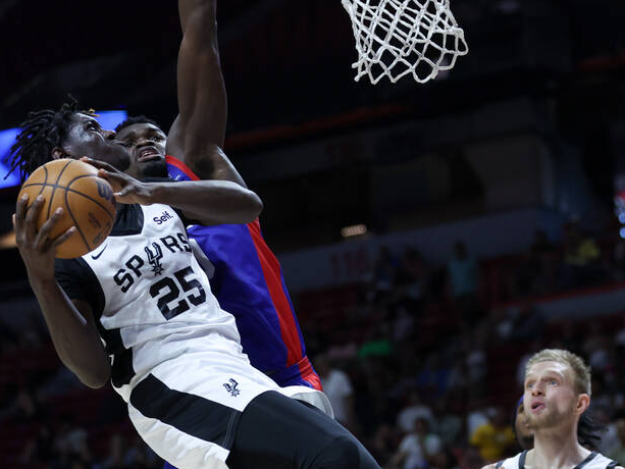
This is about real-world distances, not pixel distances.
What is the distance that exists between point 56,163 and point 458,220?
18.6 m

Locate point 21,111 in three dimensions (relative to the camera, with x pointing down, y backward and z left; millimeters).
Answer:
(-1709, -19588, 4039)

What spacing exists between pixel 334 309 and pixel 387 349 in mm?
3395

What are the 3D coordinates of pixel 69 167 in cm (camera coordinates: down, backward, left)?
(-18, -371, 64)

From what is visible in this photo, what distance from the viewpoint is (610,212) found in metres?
22.5

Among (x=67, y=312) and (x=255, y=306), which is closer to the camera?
(x=67, y=312)

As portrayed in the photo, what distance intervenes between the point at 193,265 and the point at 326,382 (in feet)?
38.9

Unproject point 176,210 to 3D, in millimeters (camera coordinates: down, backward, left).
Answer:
(-75, -4444, 425)

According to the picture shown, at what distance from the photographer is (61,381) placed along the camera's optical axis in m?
20.6

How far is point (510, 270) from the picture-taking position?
20378 mm

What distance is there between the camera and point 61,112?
4.41m

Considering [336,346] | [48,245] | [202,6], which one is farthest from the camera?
[336,346]

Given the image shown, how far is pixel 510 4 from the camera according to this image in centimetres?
2051

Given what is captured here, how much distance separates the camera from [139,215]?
14.1ft

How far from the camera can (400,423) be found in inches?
612

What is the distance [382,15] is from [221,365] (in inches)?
83.4

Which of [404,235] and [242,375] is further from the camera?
[404,235]

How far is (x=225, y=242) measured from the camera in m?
4.64

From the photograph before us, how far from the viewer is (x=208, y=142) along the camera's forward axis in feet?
14.7

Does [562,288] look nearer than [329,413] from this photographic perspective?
No

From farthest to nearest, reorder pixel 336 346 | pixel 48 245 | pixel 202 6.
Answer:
1. pixel 336 346
2. pixel 202 6
3. pixel 48 245

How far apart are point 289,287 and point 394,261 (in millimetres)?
2079

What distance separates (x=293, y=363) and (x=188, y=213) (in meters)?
0.81
